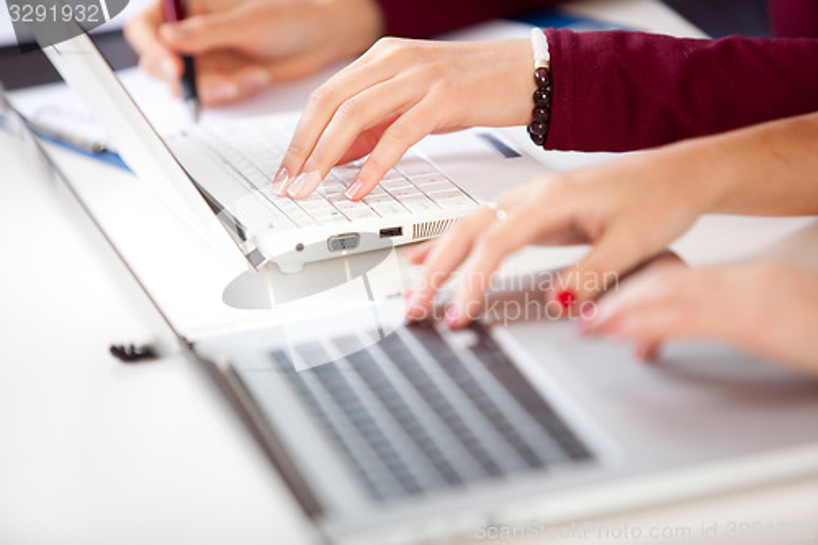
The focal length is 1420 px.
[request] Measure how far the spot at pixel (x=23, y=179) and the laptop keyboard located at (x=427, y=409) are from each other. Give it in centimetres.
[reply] The distance from the spot at pixel (x=23, y=179) to the laptop keyboard located at (x=427, y=409) is 38.4 cm.
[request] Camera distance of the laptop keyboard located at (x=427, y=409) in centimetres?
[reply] The distance from the camera to the laptop keyboard located at (x=427, y=409) is 63.1 cm.
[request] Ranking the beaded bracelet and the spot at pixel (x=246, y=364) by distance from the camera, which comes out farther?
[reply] Of the beaded bracelet and the spot at pixel (x=246, y=364), the one sitting further away is the beaded bracelet.
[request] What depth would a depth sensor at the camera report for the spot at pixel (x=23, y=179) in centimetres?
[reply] In this image, the depth of the spot at pixel (x=23, y=179) is roughly 89.6 cm.
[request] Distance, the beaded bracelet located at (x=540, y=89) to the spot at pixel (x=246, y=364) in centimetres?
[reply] The direct distance between the beaded bracelet located at (x=540, y=89) and the spot at pixel (x=246, y=364) works out to 27.7 cm.
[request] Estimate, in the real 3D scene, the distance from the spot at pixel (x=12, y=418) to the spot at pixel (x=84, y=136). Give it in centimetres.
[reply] Taking depth into account, the spot at pixel (x=12, y=418) and the spot at pixel (x=84, y=136) are 27.9 cm apart.
